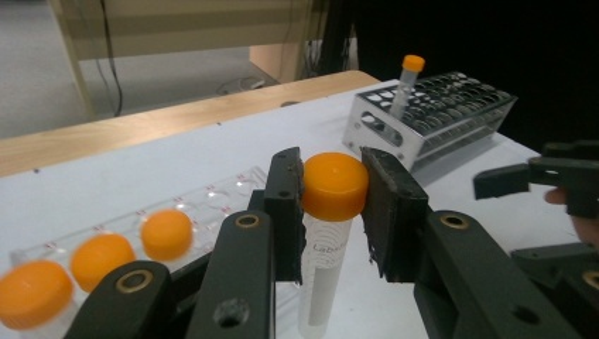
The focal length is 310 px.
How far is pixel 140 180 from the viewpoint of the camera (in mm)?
314

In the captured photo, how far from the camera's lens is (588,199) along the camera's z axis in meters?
0.212

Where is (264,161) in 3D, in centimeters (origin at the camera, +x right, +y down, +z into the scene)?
(-4.1, -0.9, 36.6)

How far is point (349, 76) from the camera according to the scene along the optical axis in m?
0.659

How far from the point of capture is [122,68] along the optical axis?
198.3 cm

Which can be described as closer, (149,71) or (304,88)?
(304,88)

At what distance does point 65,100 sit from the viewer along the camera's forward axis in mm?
1611

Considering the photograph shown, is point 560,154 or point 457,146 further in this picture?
point 457,146

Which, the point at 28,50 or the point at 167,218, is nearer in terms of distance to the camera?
the point at 167,218

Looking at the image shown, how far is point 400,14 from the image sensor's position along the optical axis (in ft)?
3.980

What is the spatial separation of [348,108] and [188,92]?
1596mm

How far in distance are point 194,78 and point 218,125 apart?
1808 millimetres

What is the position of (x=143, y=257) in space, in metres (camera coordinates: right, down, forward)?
(-0.088, 0.050, 0.172)

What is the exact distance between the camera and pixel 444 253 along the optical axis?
0.207 feet

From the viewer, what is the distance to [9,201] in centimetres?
27.1

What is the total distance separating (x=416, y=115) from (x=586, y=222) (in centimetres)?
18.1

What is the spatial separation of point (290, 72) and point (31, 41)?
5.964 ft
